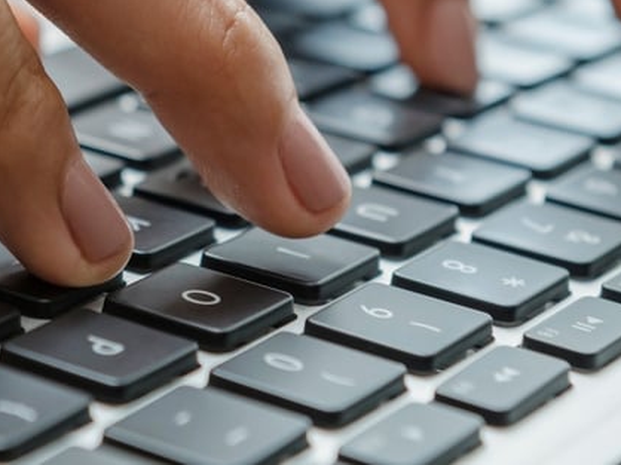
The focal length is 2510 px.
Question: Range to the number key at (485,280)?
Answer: About 9.3 inches

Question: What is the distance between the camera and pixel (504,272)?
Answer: About 9.3 inches

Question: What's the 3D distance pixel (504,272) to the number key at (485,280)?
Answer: About 0.1 inches

